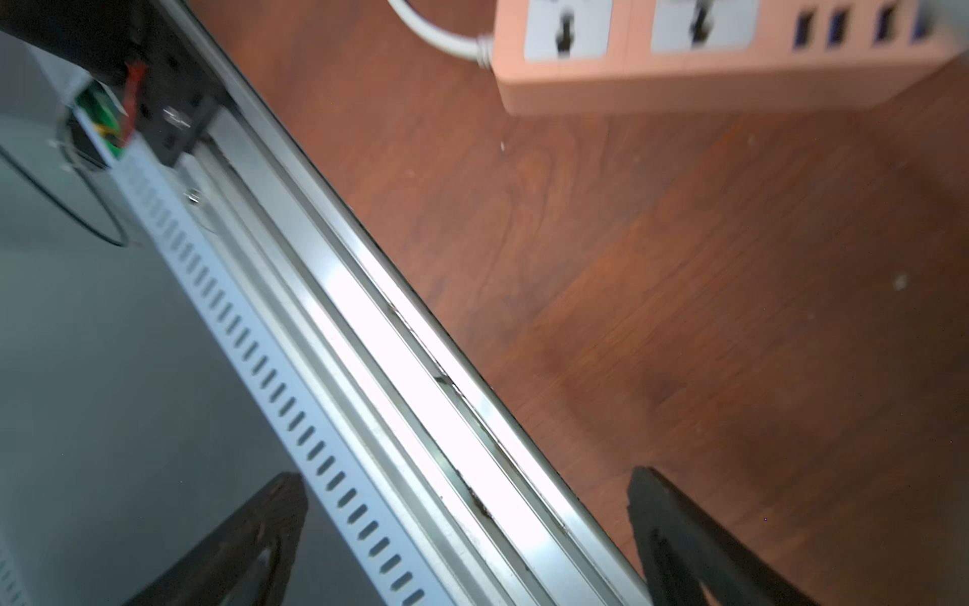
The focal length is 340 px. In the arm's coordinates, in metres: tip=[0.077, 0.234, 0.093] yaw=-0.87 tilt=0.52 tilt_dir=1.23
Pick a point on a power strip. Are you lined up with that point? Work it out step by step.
Power strip: pixel (583, 55)
Where the gripper would land: (518, 398)
Offset right in the picture ≈ 0.029 m
Offset up in the picture ≈ 0.144 m
Picture right, in the arm's axes = (cos(yaw), sin(yaw)) = (cos(-0.87), sin(-0.87)) = (0.645, -0.764)
Picture up, in the arm's axes = (-sin(yaw), cos(yaw)) = (0.764, 0.645)
Move = offset right · picture right + offset up · picture up = 0.029 · (0.645, -0.764) + 0.144 · (0.764, 0.645) = (0.129, 0.071) m
Target = tip + move = (0.077, 0.234) + (0.129, 0.071) = (0.206, 0.305) m
Distance to move = √(0.129² + 0.071²) = 0.147 m
Lined up (within 0.02 m)? 0.147 ≥ 0.02, so no
